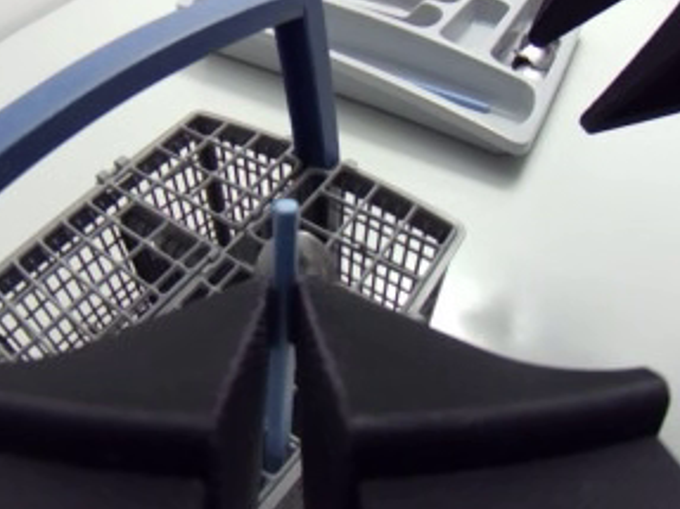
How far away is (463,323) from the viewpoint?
32.2 centimetres

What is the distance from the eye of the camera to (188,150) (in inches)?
9.74

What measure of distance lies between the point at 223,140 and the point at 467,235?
0.618ft

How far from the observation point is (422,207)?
216 mm

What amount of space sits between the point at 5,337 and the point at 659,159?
1.599 ft

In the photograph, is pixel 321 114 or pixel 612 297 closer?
pixel 321 114

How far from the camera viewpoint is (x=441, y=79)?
18.25 inches

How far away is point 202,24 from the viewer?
0.423 feet

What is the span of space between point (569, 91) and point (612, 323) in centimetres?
25.8

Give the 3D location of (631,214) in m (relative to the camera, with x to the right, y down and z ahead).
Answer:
(0.227, -0.021, 0.375)

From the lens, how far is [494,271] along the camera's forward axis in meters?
0.35

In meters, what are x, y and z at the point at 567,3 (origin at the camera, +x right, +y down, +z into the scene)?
(0.129, -0.130, 0.252)

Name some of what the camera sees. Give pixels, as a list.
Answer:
- blue-handled utensil (283, 247)

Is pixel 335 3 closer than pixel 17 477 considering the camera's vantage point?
No

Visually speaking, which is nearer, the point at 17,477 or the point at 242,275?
the point at 17,477

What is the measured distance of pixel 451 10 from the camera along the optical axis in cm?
47.9

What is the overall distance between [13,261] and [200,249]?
81 millimetres

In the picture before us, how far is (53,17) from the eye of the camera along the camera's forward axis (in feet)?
1.91
